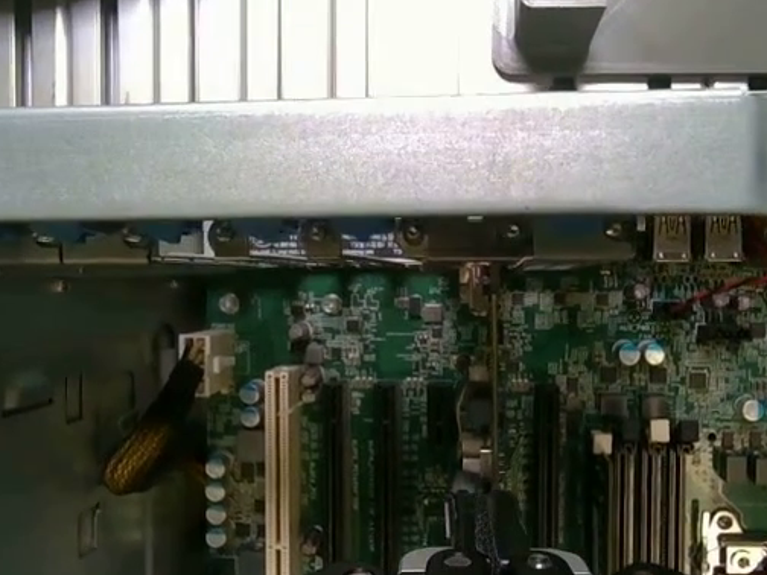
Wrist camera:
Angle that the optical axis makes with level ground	79°
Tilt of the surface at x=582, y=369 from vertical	85°
